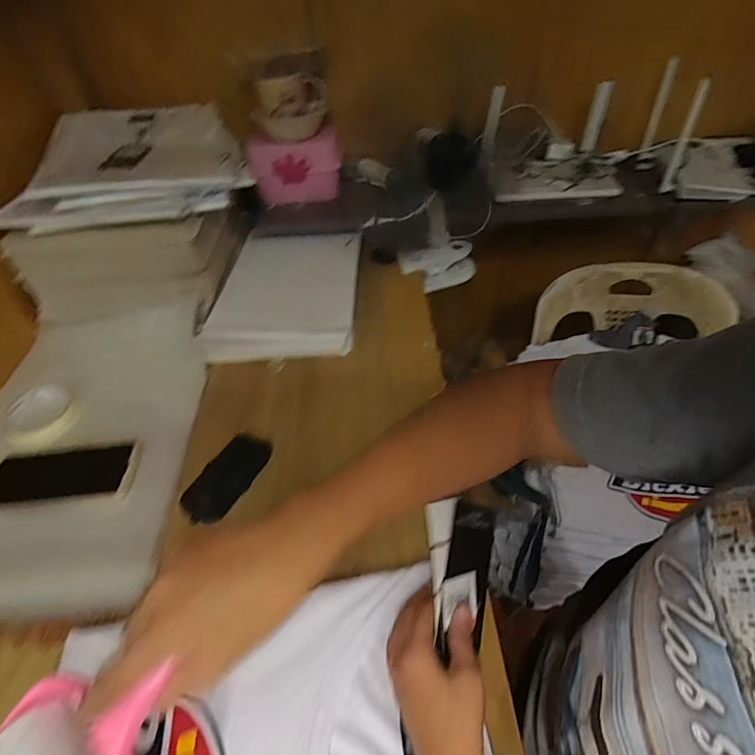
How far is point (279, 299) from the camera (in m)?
0.708
